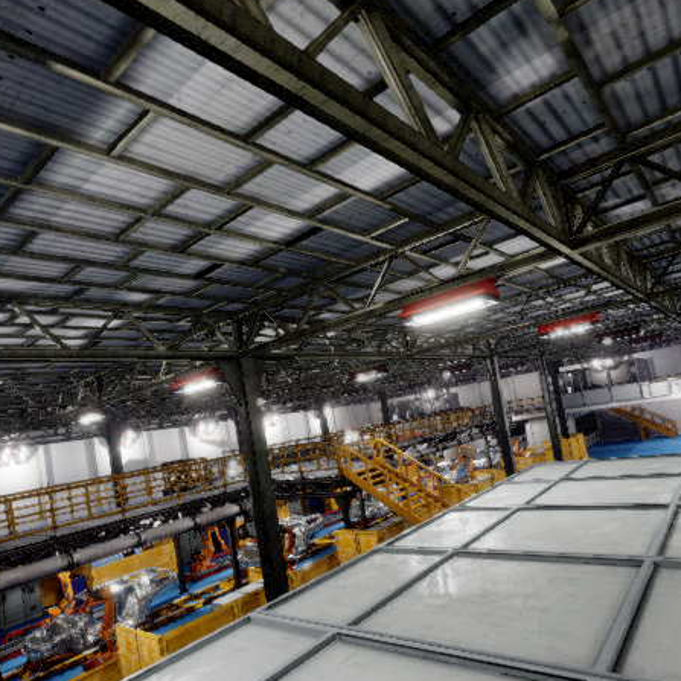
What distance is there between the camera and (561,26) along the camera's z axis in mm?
4414

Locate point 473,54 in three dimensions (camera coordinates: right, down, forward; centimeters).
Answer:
(119, -252, 468)

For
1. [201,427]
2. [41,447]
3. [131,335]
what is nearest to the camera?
[131,335]

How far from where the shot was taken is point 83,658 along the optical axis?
14.3 meters

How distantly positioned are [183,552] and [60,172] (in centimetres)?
2455

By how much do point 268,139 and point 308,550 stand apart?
819 inches

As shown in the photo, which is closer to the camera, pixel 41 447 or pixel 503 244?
pixel 503 244

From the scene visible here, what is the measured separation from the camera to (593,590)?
11.9ft

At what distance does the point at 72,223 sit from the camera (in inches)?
256

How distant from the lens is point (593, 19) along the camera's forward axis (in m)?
4.50

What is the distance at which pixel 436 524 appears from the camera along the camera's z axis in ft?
21.5

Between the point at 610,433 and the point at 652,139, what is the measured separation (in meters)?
47.6

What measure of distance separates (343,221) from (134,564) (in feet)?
69.8

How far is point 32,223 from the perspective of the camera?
628 cm

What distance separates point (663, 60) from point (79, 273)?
821 cm

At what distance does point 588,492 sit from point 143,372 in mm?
15584

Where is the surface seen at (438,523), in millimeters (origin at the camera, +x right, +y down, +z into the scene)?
(1382, 2609, 6624)

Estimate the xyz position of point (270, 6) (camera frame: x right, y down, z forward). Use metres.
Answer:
(-0.50, -2.39, 3.86)

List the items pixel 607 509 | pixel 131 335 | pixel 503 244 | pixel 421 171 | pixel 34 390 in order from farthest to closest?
1. pixel 34 390
2. pixel 131 335
3. pixel 503 244
4. pixel 607 509
5. pixel 421 171

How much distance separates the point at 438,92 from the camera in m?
4.83

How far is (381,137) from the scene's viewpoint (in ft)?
11.6

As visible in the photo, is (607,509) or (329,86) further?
(607,509)
